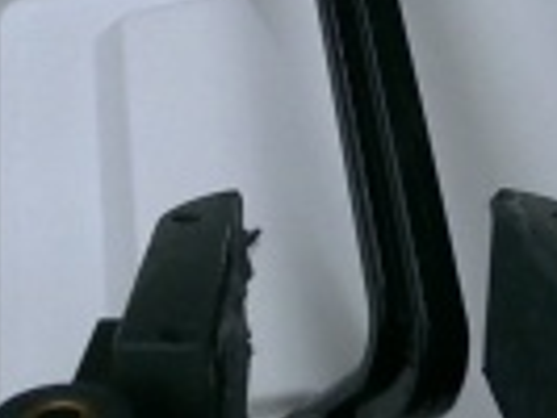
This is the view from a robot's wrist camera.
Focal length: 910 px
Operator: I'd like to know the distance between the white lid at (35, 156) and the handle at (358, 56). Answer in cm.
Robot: 7.6
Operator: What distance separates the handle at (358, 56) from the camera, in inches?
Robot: 4.8
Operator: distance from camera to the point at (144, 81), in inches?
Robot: 6.8
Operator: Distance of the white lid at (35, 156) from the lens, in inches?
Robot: 6.7
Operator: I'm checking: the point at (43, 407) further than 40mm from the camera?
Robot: Yes.
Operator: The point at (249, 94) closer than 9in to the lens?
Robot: Yes.
